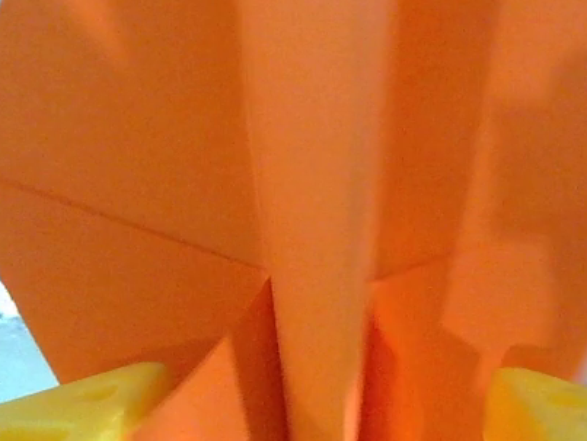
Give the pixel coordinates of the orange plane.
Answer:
(313, 165)

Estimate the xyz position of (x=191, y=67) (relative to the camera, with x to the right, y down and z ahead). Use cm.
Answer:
(-1.7, -2.5, 9.4)

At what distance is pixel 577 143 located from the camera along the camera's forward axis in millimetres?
88

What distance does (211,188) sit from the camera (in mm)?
95

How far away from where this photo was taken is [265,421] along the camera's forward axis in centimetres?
9.4

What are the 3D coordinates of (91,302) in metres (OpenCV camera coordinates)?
(-0.033, 0.013, 0.095)

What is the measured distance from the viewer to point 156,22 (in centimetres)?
9.3

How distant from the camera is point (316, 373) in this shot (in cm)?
8.8

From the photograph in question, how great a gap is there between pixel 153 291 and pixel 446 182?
2.03 inches

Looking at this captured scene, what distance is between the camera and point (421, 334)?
9.5 cm

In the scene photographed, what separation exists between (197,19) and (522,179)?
2.31 inches

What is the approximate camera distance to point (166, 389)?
0.293 feet

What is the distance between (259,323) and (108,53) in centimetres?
5.0

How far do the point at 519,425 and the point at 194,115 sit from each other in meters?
0.068

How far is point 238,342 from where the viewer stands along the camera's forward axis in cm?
9.1
